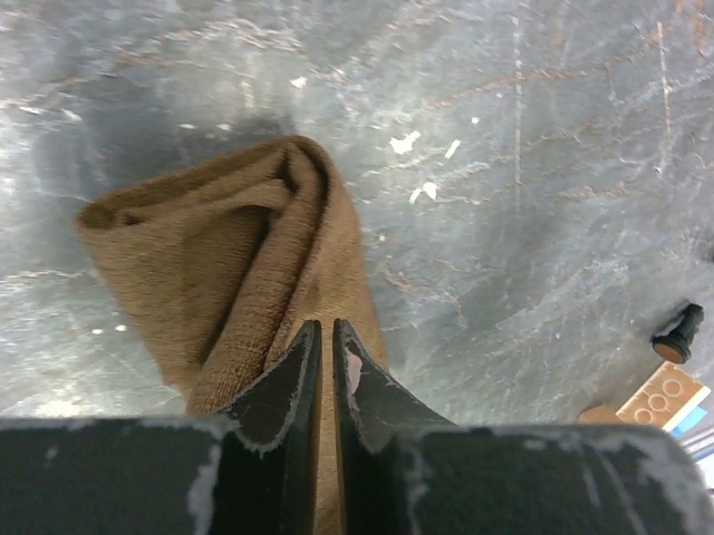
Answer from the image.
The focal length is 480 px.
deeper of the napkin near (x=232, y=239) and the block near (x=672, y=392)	block
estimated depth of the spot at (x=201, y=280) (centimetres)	14.7
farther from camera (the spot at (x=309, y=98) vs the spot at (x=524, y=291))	spot at (x=524, y=291)
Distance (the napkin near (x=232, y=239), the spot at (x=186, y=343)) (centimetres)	3.9
